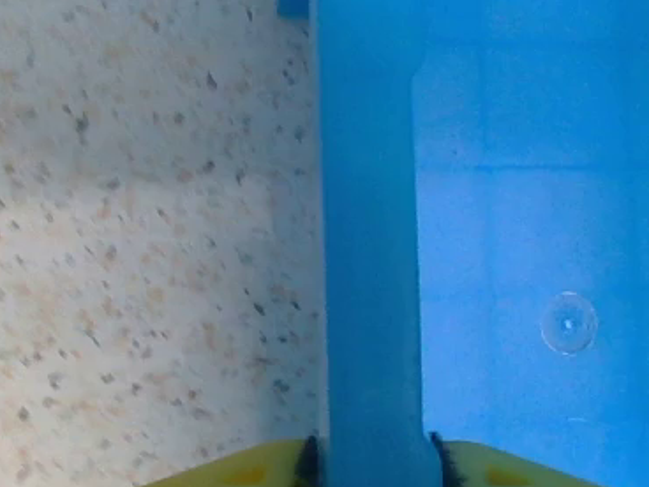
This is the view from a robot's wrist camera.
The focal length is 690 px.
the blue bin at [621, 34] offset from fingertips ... 6.6 cm to the right; 3.4 cm up; 12.3 cm forward
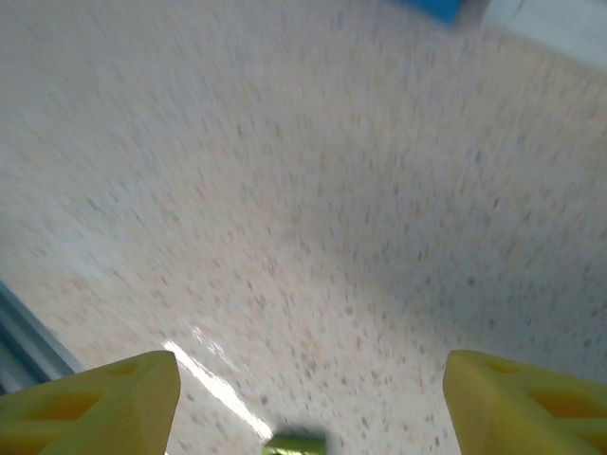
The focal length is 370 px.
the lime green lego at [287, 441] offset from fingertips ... 1.1 cm to the left; 12.3 cm down; 6.4 cm forward
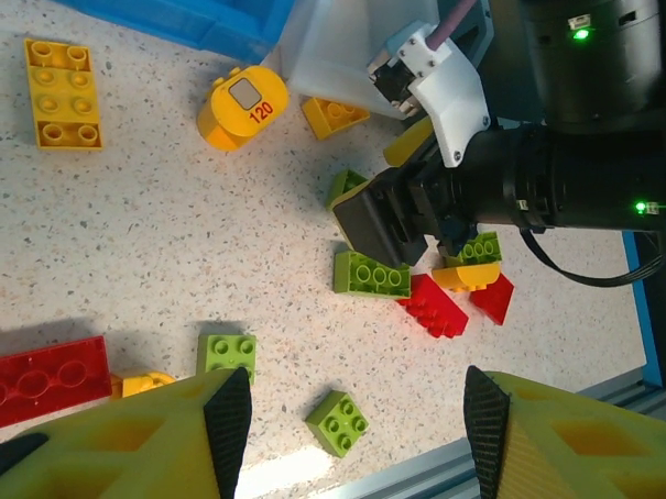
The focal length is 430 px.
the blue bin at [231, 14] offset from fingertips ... 8.1 cm to the left; 7.5 cm up; 23.2 cm forward
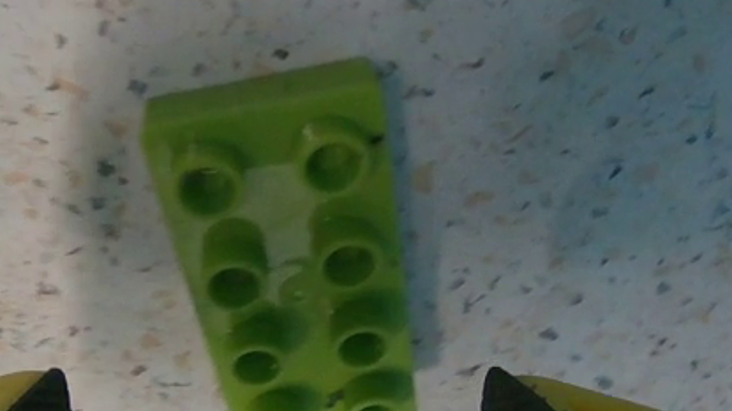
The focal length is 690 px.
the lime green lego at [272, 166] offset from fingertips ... 0.1 cm to the left; 3.1 cm up; 1.2 cm forward
